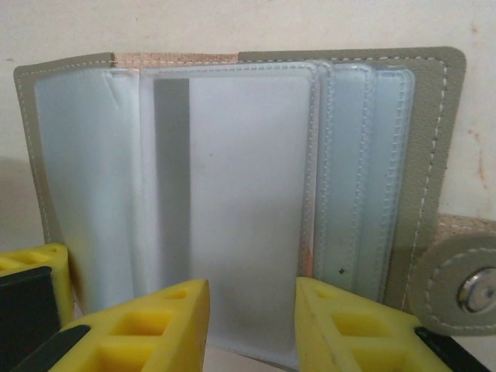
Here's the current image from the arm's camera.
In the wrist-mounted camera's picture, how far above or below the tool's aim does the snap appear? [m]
Viewed through the wrist-mounted camera, the snap is displaced vertically from the gripper's boresight by 0.025 m up.
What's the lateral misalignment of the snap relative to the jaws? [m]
Centering the tool tip on the snap calls for a sideways translation of 0.047 m to the right.
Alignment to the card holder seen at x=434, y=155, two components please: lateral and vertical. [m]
To line the gripper up with the card holder, it should move 0.047 m to the right and 0.044 m up.
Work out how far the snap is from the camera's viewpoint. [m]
The scene depth at the snap is 0.063 m.
